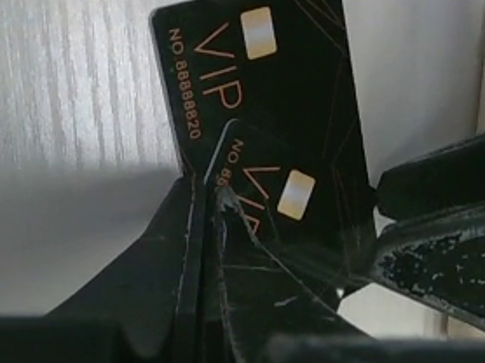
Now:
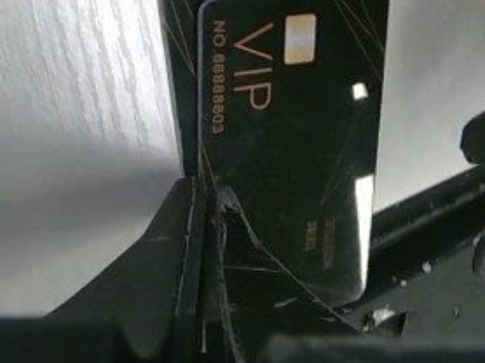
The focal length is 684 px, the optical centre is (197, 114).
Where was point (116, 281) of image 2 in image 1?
on the gripper
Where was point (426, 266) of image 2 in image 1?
out of view
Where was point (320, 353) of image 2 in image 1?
on the gripper
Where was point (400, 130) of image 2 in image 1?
out of view
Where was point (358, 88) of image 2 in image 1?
out of view
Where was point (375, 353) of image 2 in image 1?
on the gripper
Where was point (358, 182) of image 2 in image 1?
out of view
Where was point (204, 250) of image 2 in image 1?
on the gripper
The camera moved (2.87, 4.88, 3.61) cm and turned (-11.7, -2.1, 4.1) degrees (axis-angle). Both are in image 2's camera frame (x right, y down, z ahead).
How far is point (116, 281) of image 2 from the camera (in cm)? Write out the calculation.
Same point in image 1: it moves with the camera, so can't triangulate
Estimated depth: about 9.1 cm
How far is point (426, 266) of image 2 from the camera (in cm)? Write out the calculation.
Same point in image 1: out of view, so can't triangulate
Estimated depth: about 20.0 cm
